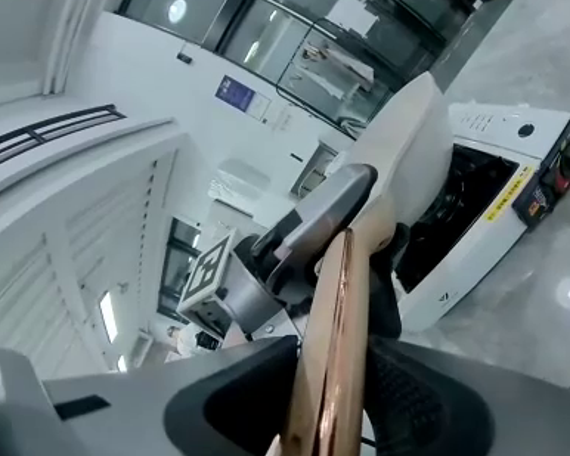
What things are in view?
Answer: A wooden handle, gripper fingers, a pale rounded object, a white unit with a dark opening, a yellow label, a purple-and-white sign, glass panels and ceiling lights are in view.
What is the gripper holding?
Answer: It is holding a wooden handle.
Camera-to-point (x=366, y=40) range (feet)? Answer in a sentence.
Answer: The camera sees point (x=366, y=40) at a depth of 6.7 ft.
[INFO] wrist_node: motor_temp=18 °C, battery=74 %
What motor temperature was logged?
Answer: 18 °C
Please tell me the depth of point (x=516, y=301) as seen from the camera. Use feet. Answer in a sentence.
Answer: Along the camera's viewing axis, point (x=516, y=301) is 0.5 ft out.
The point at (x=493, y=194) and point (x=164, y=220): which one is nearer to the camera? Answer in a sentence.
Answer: Comparing the point at (x=493, y=194) and point (x=164, y=220), the smaller distance from the camera belongs to the point at (x=493, y=194).
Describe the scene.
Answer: A tilted wide-angle view shows a gripper with a wooden handle between its dark fingers in a bright indoor space with white walls and a high ceiling. Beyond it are a pale rounded object, another mechanical gripper and a white box-like unit with a dark opening and a yellow label. Glass windows or panels and a purple-and-white sign are in the background.
